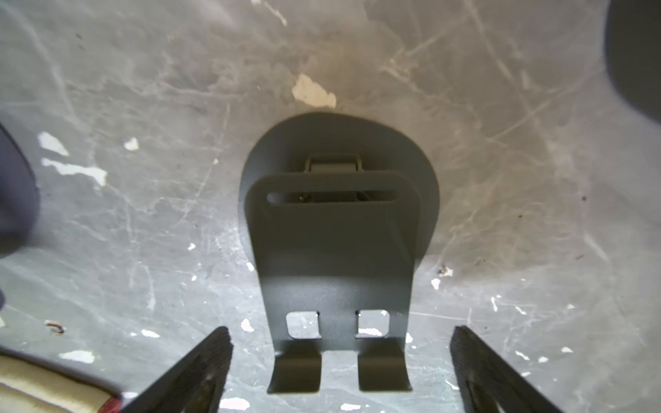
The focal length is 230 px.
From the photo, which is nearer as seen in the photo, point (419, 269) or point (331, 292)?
point (331, 292)

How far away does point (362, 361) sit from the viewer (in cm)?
8.5

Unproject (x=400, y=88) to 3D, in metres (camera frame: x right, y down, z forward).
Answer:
(0.022, -0.038, 0.080)

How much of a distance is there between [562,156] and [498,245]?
4.0 centimetres

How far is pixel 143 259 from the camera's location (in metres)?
0.11

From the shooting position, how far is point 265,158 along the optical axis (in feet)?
0.29

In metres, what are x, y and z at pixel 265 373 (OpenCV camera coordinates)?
(-0.043, 0.092, 0.137)

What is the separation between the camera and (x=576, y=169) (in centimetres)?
9.0

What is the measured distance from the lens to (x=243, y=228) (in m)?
0.10

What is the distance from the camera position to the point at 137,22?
0.07m

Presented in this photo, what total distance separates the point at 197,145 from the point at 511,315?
0.16 meters

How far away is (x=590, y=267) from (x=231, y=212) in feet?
0.54

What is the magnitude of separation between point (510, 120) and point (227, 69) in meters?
0.10

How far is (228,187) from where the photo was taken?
0.09 m

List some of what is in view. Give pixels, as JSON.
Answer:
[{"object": "folded phone stand", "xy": [333, 250]}]

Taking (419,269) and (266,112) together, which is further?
(419,269)

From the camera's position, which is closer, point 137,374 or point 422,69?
point 422,69

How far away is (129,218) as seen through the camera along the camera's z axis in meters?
0.10
